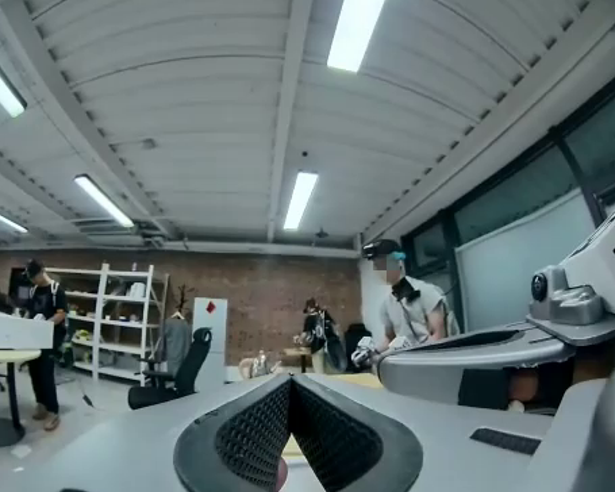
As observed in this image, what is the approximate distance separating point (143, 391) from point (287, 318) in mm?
2670

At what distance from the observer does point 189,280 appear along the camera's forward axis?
344.1cm

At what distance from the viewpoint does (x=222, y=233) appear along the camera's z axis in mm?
3846

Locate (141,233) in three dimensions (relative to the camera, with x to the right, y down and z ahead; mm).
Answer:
(-2993, -317, 3058)

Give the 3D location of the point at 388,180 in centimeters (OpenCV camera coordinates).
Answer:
(104.9, -85.9, 258.3)

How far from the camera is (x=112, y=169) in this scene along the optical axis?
1.70 meters

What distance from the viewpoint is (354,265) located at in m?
4.35

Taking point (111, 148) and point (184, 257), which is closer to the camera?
point (111, 148)

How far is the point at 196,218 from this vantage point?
327.4 centimetres

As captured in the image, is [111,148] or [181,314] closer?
[111,148]

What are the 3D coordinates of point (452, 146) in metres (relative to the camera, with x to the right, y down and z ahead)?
(1.584, -1.117, 1.955)

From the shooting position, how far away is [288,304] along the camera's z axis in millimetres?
3736

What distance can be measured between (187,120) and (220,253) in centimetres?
261.1

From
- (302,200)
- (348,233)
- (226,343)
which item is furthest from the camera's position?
(348,233)

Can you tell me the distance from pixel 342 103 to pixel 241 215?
2.32 m

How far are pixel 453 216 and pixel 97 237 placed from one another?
6054mm

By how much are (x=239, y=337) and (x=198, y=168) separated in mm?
2815

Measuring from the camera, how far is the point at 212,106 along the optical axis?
4.954 ft

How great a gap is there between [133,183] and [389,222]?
3.75m

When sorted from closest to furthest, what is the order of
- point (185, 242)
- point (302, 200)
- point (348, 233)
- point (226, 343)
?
point (302, 200), point (226, 343), point (185, 242), point (348, 233)

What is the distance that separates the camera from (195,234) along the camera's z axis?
3.82m

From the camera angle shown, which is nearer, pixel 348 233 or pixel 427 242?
pixel 427 242

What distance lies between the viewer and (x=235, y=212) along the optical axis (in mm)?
3208
